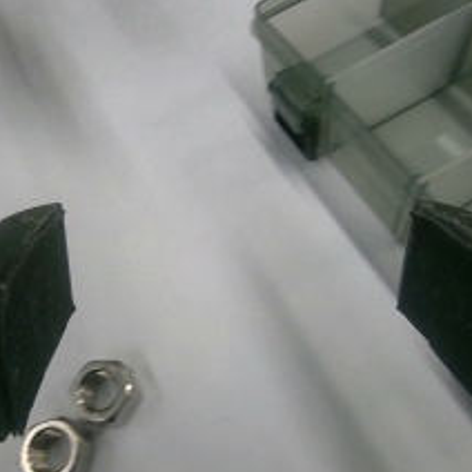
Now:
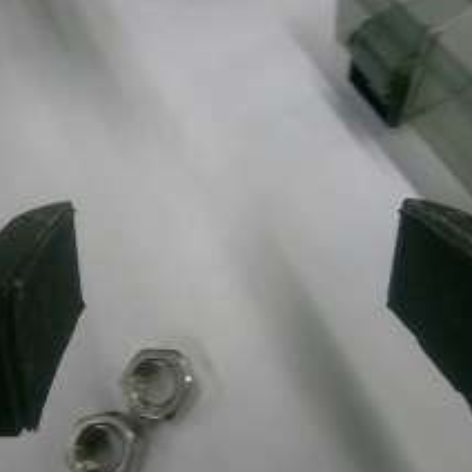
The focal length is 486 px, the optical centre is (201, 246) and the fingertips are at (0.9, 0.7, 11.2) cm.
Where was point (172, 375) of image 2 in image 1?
[115, 384]
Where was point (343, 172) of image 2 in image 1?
[271, 201]
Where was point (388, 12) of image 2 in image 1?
[296, 65]
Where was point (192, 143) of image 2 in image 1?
[142, 177]
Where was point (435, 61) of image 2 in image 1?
[335, 106]
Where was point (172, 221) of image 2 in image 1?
[122, 246]
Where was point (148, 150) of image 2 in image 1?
[102, 184]
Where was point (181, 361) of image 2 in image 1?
[123, 371]
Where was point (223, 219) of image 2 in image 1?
[168, 244]
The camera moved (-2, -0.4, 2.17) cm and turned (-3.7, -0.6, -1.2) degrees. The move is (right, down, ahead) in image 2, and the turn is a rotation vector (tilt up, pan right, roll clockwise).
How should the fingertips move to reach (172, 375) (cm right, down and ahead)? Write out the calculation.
In image 1: (115, 384)
Lens distortion: small
Corrected for the turn = (115, 384) rotated by (3.7, 0.6, 1.2) degrees = (119, 349)
Parallax in x = 119 − 172 = -53 px
Pixels from centre = 119 − 201 = -82 px
Depth = (focal length × move right − pixels from centre × move ahead) ÷ parallax = (486 × (-2) − (-82) × 2.17) ÷ (-53) = (-972 − (-177.94)) ÷ (-53) = -794.06 ÷ (-53) = 15.0 cm
Right of the camera = (x − centre x) × depth ÷ focal length = (172 − 201) × 15.0 ÷ 486 = -0.9 cm
Down from the camera = (y − centre y) × depth ÷ focal length = (375 − 246) × 15.0 ÷ 486 = 4.0 cm
From the fingertips = (right, down, depth) − fingertips = (-0.9, 4.0, 15.0) − (0.9, 0.7, 11.2) = (-1.8, 3.3, 3.8) cm
Between the fingers? no
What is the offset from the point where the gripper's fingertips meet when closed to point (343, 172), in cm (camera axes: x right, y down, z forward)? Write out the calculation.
In image 1: (271, 201)
Lens distortion: small
Corrected for the turn = (271, 201) rotated by (3.7, 0.6, 1.2) degrees = (278, 171)
Parallax in x = 278 − 343 = -65 px
Pixels from centre = 278 − 201 = 77 px
Depth = (focal length × move right − pixels from centre × move ahead) ÷ parallax = (486 × (-2) − 77 × 2.17) ÷ (-65) = (-972 − 167.09) ÷ (-65) = -1139.09 ÷ (-65) = 17.5 cm
Right of the camera = (x − centre x) × depth ÷ focal length = (343 − 201) × 17.5 ÷ 486 = 5.1 cm
Down from the camera = (y − centre y) × depth ÷ focal length = (172 − 246) × 17.5 ÷ 486 = -2.7 cm
From the fingertips = (right, down, depth) − fingertips = (5.1, -2.7, 17.5) − (0.9, 0.7, 11.2) = (4.2, -3.4, 6.3) cm
Between the fingers? no
